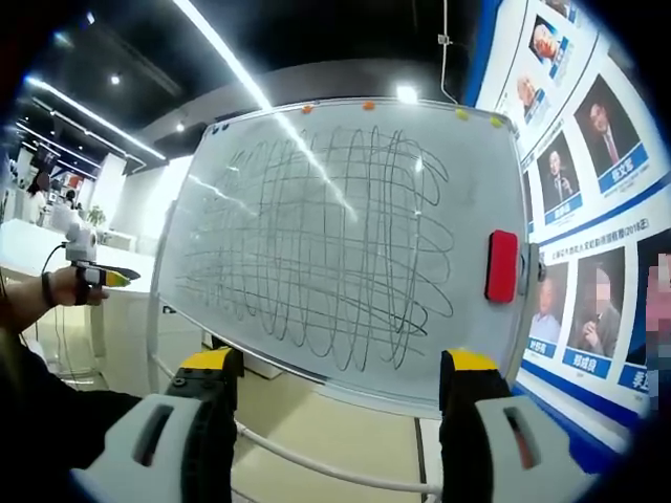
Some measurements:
Along the viewing direction, how far away is point (287, 77)? Use m.
1.61 m
Along the viewing direction, how far away is point (367, 126)? Use m.
0.40 m
Along the viewing direction, how far away is point (317, 318)? Use m.
0.36 m
Along the viewing direction, how far away is point (175, 162)? Use m.
2.91 m
Along the viewing direction, how far away is point (226, 84)? Use m.
1.68 m
Along the viewing direction, how far away is point (431, 100)? Use m.
1.58 m
Depth of point (283, 137) from the viewer? Use m.
0.46 m
